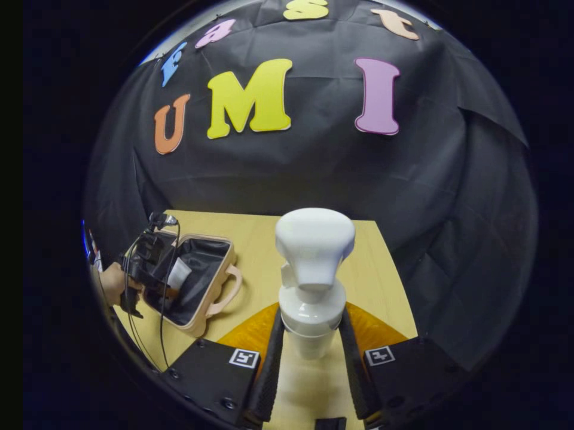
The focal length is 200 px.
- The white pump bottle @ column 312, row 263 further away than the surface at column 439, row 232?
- No.
